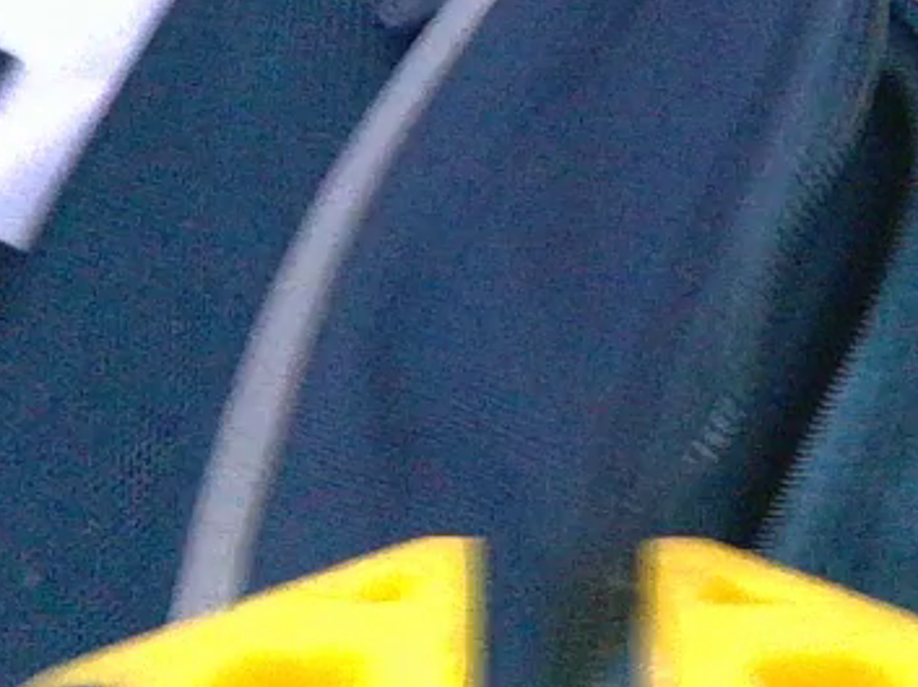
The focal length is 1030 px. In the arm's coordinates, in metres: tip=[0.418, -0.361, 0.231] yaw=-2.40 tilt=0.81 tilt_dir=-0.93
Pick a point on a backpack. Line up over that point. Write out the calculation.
Backpack: pixel (573, 154)
Going straight down, the gripper lands at: (557, 524)
Gap right in the picture: about 0.003 m
Gap up in the picture: about 0.040 m
Picture right, in the arm's axes = (cos(yaw), sin(yaw)) = (cos(-2.40), sin(-2.40)) = (-0.737, -0.675)
Picture up, in the arm's axes = (-sin(yaw), cos(yaw)) = (0.675, -0.737)
Move = gap right * picture right + gap up * picture up = 0.003 * (-0.737, -0.675) + 0.040 * (0.675, -0.737) = (0.025, -0.032) m
New position = tip + move = (0.418, -0.361) + (0.025, -0.032) = (0.443, -0.393) m
Length of the move = sqrt(0.025^2 + (-0.032)^2) = 0.041 m
Lined up before moving (within 0.02 m)? 0.041 >= 0.02, so no
